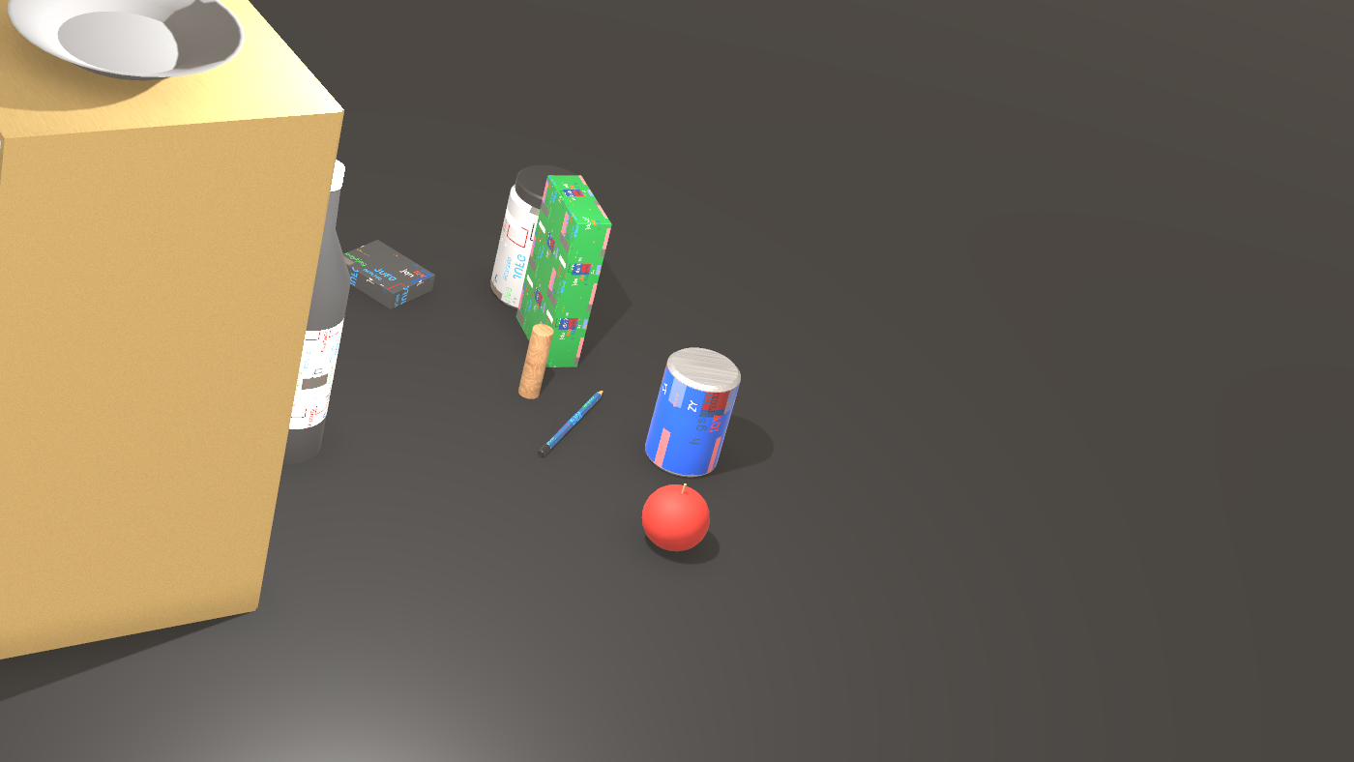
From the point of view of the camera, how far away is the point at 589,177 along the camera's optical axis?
9.957 ft

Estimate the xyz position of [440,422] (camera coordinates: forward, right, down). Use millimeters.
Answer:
(2549, -232, 40)

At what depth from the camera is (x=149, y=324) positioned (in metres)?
2.006

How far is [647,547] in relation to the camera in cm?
245.2

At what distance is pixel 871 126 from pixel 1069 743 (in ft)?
3.851

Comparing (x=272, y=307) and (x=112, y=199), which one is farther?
(x=272, y=307)

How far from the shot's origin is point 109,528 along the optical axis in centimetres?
210.5

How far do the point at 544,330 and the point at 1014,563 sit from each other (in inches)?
20.47

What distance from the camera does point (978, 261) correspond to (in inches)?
121.13

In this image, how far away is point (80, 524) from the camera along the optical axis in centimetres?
208.6

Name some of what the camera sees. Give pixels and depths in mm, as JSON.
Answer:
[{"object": "pencil", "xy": [569, 424], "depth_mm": 2582}, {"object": "box", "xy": [387, 275], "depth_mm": 2714}]

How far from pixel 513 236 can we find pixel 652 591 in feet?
1.612

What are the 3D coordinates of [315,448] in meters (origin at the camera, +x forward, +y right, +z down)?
(2.449, -0.341, 0.063)

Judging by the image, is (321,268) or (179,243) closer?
(179,243)

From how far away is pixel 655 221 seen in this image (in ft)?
9.782

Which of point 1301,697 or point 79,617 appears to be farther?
point 1301,697

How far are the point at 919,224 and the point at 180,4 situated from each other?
4.192 feet

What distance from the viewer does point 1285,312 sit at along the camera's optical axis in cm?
314.4
